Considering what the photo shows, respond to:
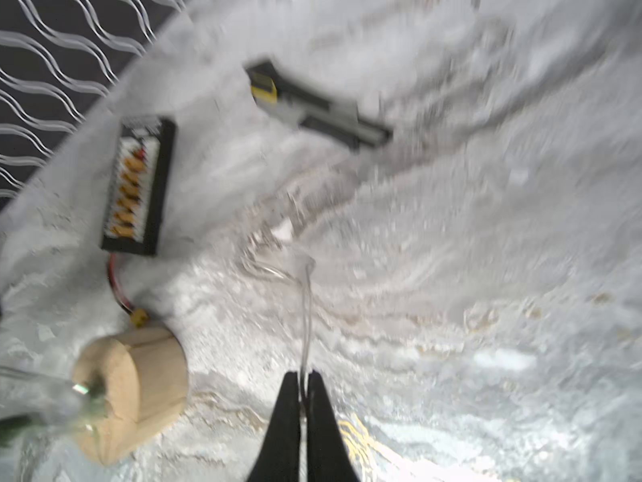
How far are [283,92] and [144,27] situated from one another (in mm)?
282

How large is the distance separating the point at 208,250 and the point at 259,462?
0.760 feet

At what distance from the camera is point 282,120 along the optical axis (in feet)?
0.81

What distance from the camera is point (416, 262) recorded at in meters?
0.20

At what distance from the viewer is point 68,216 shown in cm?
34.9

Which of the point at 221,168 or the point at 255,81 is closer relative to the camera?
the point at 255,81

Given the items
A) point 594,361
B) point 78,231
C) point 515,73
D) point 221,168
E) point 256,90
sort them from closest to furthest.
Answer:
point 594,361
point 515,73
point 256,90
point 221,168
point 78,231

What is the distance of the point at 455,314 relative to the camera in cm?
19.2

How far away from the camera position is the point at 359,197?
0.22 meters

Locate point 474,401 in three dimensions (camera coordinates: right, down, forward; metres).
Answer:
(0.100, 0.098, 0.182)

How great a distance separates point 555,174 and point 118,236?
1.287 feet

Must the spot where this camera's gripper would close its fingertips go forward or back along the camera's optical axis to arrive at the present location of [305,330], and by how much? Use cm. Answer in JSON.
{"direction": "forward", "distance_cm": 12.8}

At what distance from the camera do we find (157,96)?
32.0cm

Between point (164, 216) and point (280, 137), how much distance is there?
0.15 metres

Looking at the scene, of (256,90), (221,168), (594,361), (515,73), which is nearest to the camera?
(594,361)

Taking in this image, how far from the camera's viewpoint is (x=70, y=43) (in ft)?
1.09

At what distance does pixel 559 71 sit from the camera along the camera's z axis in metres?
0.19

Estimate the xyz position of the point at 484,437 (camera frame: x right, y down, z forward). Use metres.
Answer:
(0.104, 0.117, 0.178)

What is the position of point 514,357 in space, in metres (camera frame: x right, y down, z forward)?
(0.123, 0.069, 0.179)

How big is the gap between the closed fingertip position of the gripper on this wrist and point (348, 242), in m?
0.14

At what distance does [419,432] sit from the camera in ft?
0.62

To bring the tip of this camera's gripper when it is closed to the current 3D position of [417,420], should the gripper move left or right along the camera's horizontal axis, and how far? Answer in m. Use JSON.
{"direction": "right", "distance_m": 0.069}

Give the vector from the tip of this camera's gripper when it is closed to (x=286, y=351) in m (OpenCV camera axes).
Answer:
(-0.026, 0.037, 0.131)

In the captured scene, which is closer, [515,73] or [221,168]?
[515,73]

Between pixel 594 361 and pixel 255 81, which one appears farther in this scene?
pixel 255 81

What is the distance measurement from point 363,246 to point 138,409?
0.22 metres

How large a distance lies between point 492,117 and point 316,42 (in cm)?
16.9
